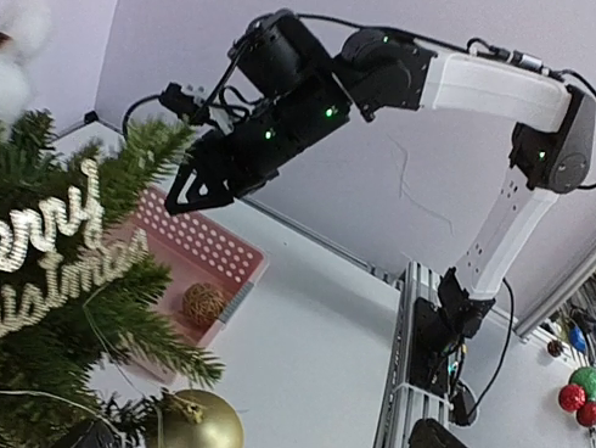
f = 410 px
From the camera's angle, does the fluffy white ornament seen at (0, 62) head right if it's pushed away from the gold bauble seen at (197, 436)?
(A) no (B) yes
Answer: A
Sweeping the gripper from the image's left edge toward its right edge, which object does it meet first, the fluffy white ornament seen at (0, 62) or the gold bauble seen at (197, 436)?
(A) the fluffy white ornament (B) the gold bauble
Answer: A
Taking the top-left corner as the origin, which would have the minimum y pixel coordinate, the fluffy white ornament seen at (0, 62) or the gold bauble seen at (197, 436)?
(A) the gold bauble (B) the fluffy white ornament
Answer: B
